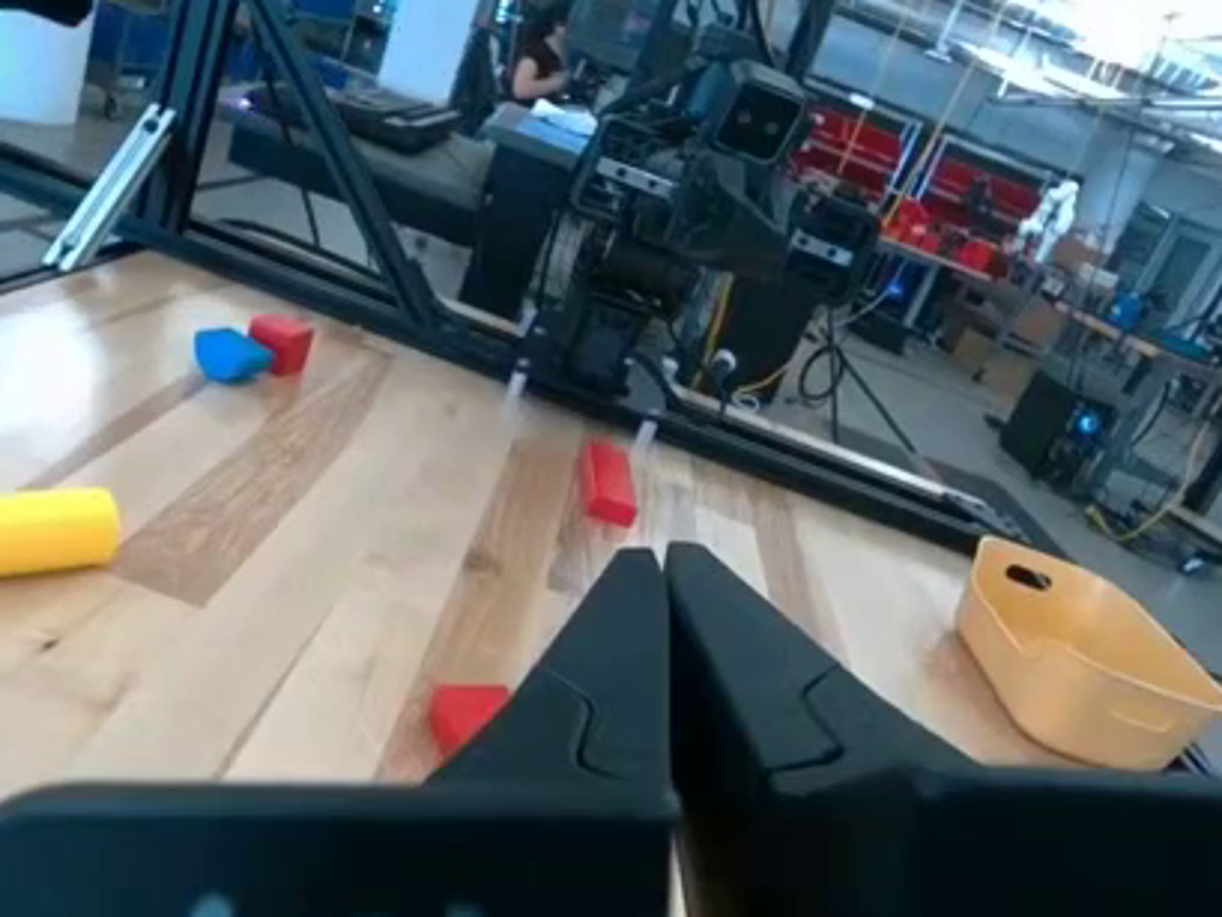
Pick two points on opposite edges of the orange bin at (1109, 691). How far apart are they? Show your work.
Real size ≈ 15.8 cm
Edge pixels: (975, 561), (1171, 757)
Size in pixels = √((1171 − 975)² + (757 − 561)²) = 277 px
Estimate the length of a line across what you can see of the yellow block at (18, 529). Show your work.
Real size ≈ 2.8 cm
Edge pixels: (15, 493), (23, 570)
Size in pixels = √((23 − 15)² + (570 − 493)²) = 77 px
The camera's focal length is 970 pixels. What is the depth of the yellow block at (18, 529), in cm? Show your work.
Distance = focal length × real size / size in pixels = 970 × 2.8 / 77 = 35.3 cm
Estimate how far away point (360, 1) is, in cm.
412.3
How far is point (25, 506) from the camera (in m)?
0.354
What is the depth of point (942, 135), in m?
4.081
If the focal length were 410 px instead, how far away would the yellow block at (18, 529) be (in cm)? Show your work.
Distance = focal length × real size / size in pixels = 410 × 2.8 / 77 = 14.9 cm
